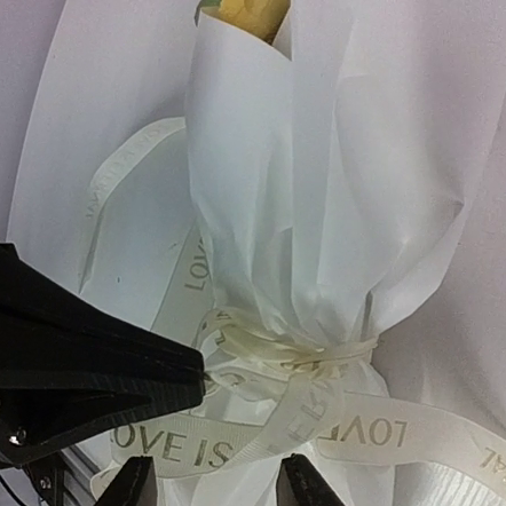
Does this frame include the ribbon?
yes
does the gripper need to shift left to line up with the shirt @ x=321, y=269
not found
